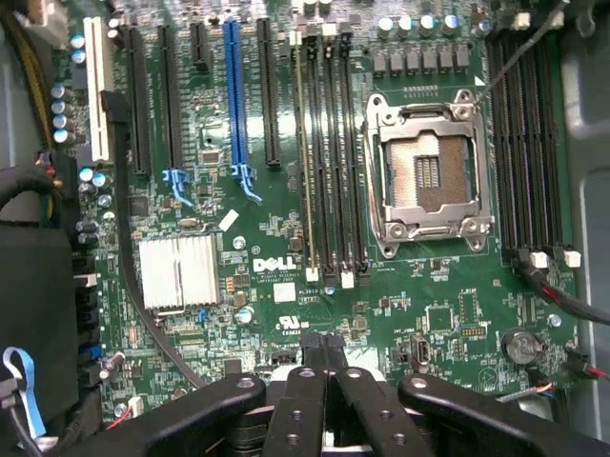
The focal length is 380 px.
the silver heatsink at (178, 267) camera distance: 227 mm.
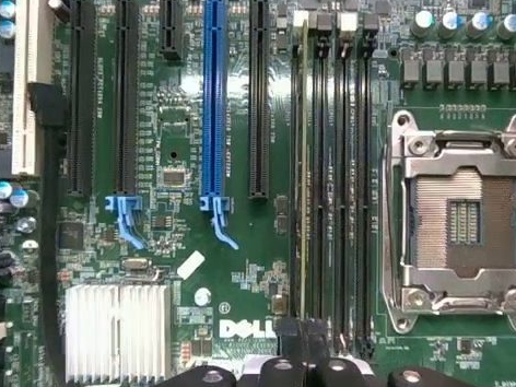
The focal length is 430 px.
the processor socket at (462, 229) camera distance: 200 mm.
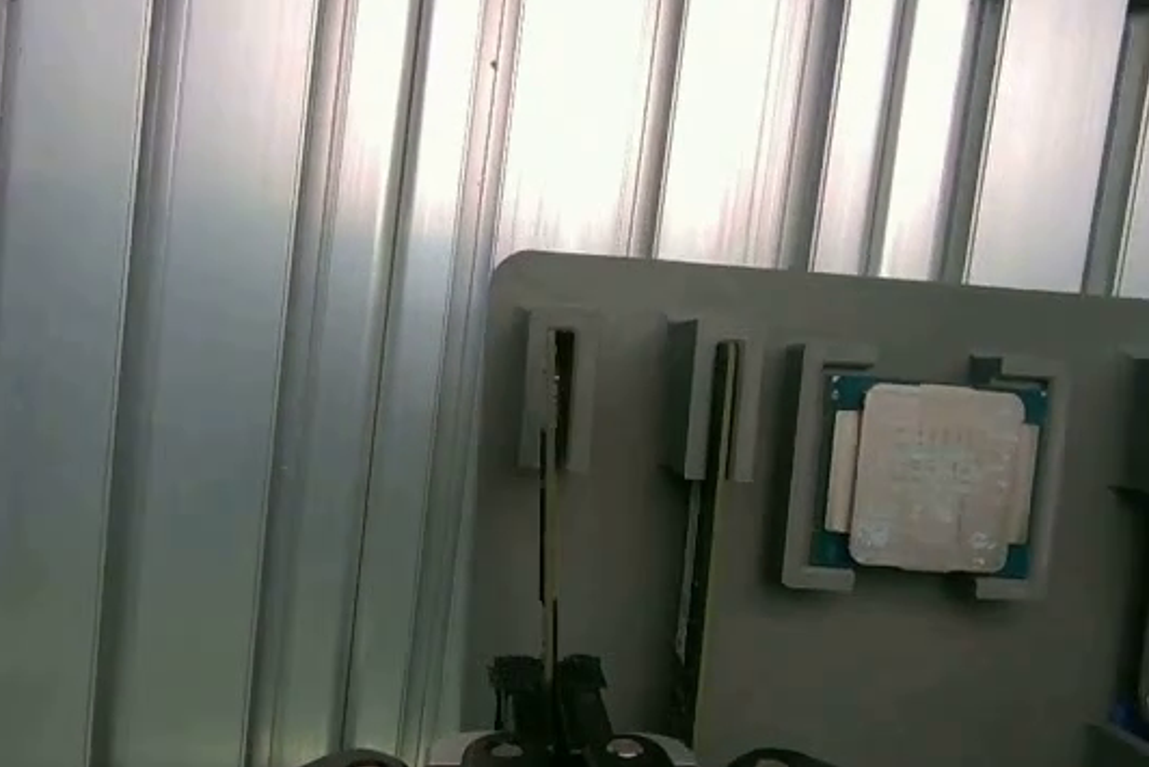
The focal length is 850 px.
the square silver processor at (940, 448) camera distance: 196 mm.
